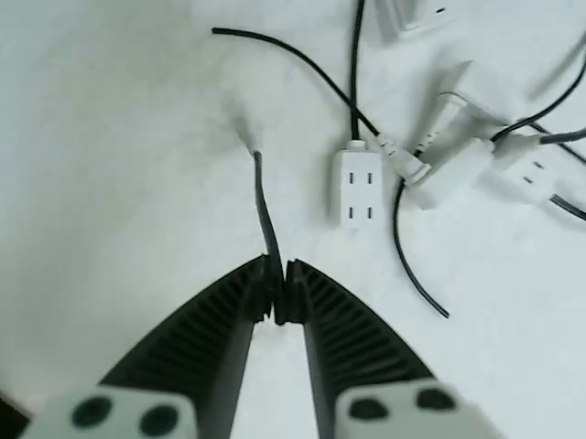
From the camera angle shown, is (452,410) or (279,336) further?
(279,336)

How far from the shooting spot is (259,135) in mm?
272

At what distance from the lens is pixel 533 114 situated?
0.294 meters

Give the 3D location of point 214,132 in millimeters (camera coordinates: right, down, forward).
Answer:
(-47, -53, 269)

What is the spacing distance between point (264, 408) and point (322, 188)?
0.487 feet

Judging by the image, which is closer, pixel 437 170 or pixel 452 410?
pixel 452 410

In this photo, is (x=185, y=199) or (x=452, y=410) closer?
(x=452, y=410)

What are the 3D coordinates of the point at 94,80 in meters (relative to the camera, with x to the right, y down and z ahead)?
(-0.121, -0.084, 0.261)

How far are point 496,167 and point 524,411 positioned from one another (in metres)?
0.171

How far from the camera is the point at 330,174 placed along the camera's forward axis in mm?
276

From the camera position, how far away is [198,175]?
267 mm

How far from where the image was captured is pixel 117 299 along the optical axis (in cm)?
26.2

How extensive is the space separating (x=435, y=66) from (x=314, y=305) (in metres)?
0.232

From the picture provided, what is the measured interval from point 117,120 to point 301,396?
0.700 feet

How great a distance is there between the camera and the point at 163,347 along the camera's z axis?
92 mm

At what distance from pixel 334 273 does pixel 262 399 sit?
9.4cm

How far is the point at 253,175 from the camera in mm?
271

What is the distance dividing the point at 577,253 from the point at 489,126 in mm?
114

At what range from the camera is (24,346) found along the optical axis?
256 millimetres

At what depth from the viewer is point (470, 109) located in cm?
26.6

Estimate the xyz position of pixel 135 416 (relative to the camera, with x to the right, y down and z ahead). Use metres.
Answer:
(-0.026, 0.035, 0.071)
